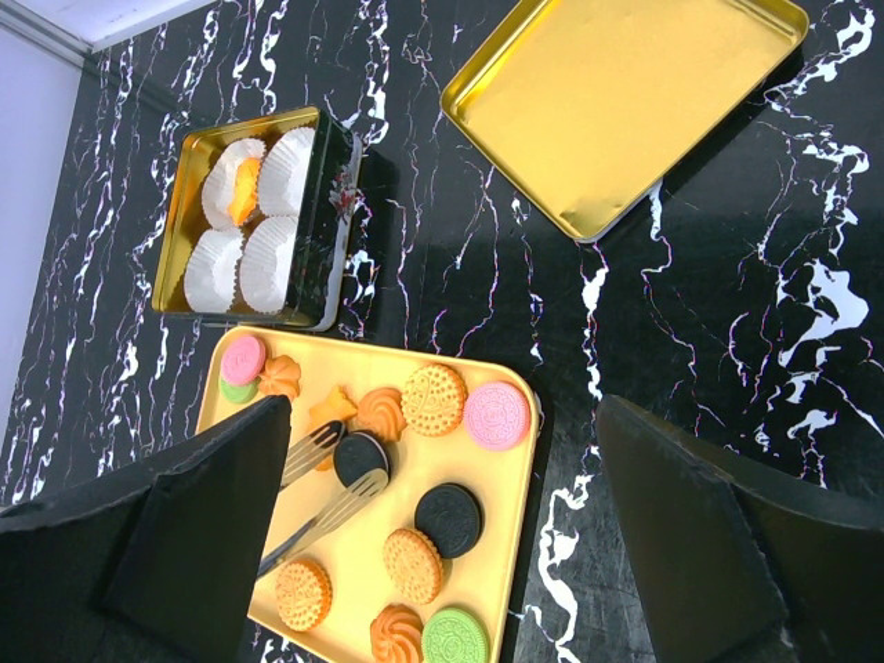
For the yellow tray near [500, 484] to get to the dark cookie near [362, 459], it must be dragged across the image to the left.
Increasing the gripper's distance from the orange cookie near [246, 184] requires a lateral move to the right.
In image terms, the vertical direction the yellow tray near [500, 484] must move to reach the orange cookie near [246, 184] is up.
The way the dark cookie near [362, 459] must go, vertically in the frame, to land at the orange cookie near [246, 184] is up.
